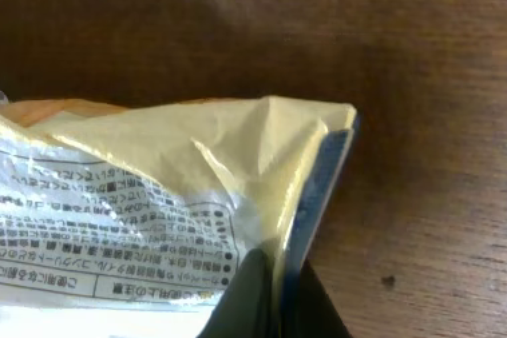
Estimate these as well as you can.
Relative to the jaws, the side-to-side position of the packet seen at (62,217) is 5.0 cm to the left.
Relative to where the jaws point in the wrist view, the packet seen at (62,217) is 0.7 cm up.
The forward distance from the fingertips along the approach axis to the packet seen at (62,217) is 1.0 cm.
